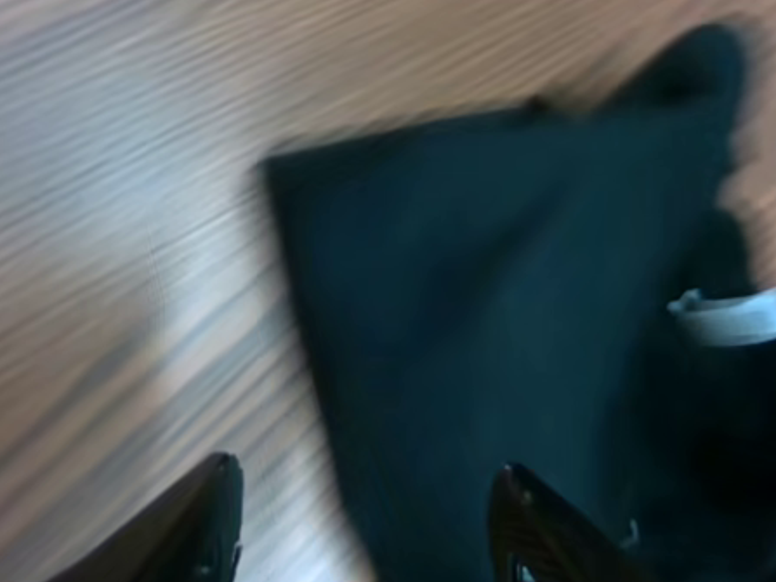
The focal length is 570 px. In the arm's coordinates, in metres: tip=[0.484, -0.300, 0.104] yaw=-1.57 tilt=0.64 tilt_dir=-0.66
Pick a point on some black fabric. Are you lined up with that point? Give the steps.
Black fabric: at (497, 235)
Where the gripper would land if lowered vertically: (235, 390)
Gap right in the picture: about 0.098 m
Gap up in the picture: about 0.058 m
Picture right, in the arm's axes = (cos(yaw), sin(yaw)) = (cos(-1.57), sin(-1.57)) = (0.001, -1.000)
Picture up, in the arm's axes = (-sin(yaw), cos(yaw)) = (1.000, 0.001)
Move = gap right * picture right + gap up * picture up = 0.098 * (0.001, -1.000) + 0.058 * (1.000, 0.001) = (0.058, -0.098) m
Target = tip + move = (0.484, -0.300) + (0.058, -0.098) = (0.542, -0.398) m
Distance to move = sqrt(0.058^2 + (-0.098)^2) = 0.114 m
Lined up (within 0.02 m)? 0.114 >= 0.02, so no
